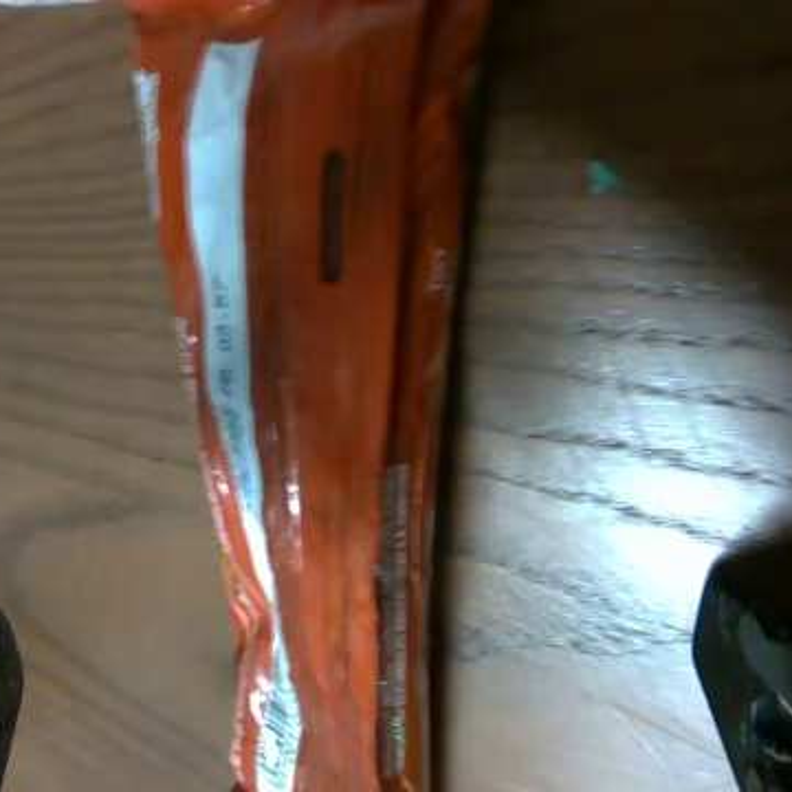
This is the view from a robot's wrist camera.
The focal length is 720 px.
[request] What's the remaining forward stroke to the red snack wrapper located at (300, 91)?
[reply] For the fingertips to be even with the red snack wrapper located at (300, 91), the arm must advance 1.3 centimetres.
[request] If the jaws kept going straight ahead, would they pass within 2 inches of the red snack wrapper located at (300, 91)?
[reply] no
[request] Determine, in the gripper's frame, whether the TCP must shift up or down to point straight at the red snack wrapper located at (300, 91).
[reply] In the tool frame, pointing straight at the red snack wrapper located at (300, 91) requires the gripper to move up.
